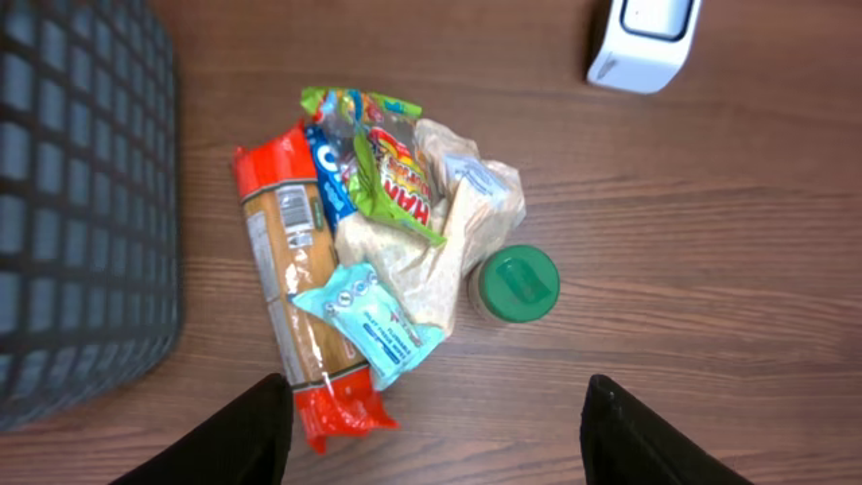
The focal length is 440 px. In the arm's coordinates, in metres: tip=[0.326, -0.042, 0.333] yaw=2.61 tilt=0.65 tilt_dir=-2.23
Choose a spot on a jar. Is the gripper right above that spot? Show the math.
Jar: at (513, 284)
Going straight down, the gripper lands at: (398, 344)
Gap right in the picture ~ 0.094 m
Gap up in the picture ~ 0.049 m
Picture right, in the arm's axes = (cos(yaw), sin(yaw)) = (cos(2.61), sin(2.61)) = (-0.862, 0.507)
Picture up, in the arm's axes = (-sin(yaw), cos(yaw)) = (-0.507, -0.862)
Move = gap right * picture right + gap up * picture up = 0.094 * (-0.862, 0.507) + 0.049 * (-0.507, -0.862) = (-0.106, 0.005) m
Goal = tip + move = (0.326, -0.042) + (-0.106, 0.005) = (0.220, -0.037) m
Distance to move = sqrt((-0.106)**2 + 0.005**2) = 0.106 m
Lined up (within 0.02 m)? 0.106 >= 0.02, so no
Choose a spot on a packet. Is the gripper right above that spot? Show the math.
Packet: at (354, 303)
Going straight down, the gripper lands at: (398, 344)
Gap right in the picture ~ -0.038 m
Gap up in the picture ~ 0.033 m
Picture right, in the arm's axes = (cos(yaw), sin(yaw)) = (cos(2.61), sin(2.61)) = (-0.862, 0.507)
Picture up, in the arm's axes = (-sin(yaw), cos(yaw)) = (-0.507, -0.862)
Move = gap right * picture right + gap up * picture up = -0.038 * (-0.862, 0.507) + 0.033 * (-0.507, -0.862) = (0.016, -0.048) m
Goal = tip + move = (0.326, -0.042) + (0.016, -0.048) = (0.342, -0.090) m
Distance to move = sqrt(0.016**2 + (-0.048)**2) = 0.051 m
Lined up (within 0.02 m)? 0.051 >= 0.02, so no
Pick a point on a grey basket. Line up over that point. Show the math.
Grey basket: at (90, 302)
Going straight down, the gripper lands at: (398, 344)
Gap right in the picture ~ -0.187 m
Gap up in the picture ~ 0.027 m
Picture right, in the arm's axes = (cos(yaw), sin(yaw)) = (cos(2.61), sin(2.61)) = (-0.862, 0.507)
Picture up, in the arm's axes = (-sin(yaw), cos(yaw)) = (-0.507, -0.862)
Move = gap right * picture right + gap up * picture up = -0.187 * (-0.862, 0.507) + 0.027 * (-0.507, -0.862) = (0.148, -0.118) m
Goal = tip + move = (0.326, -0.042) + (0.148, -0.118) = (0.474, -0.160) m
Distance to move = sqrt(0.148**2 + (-0.118)**2) = 0.189 m
Lined up to begin with (within 0.02 m)? 0.189 >= 0.02, so no
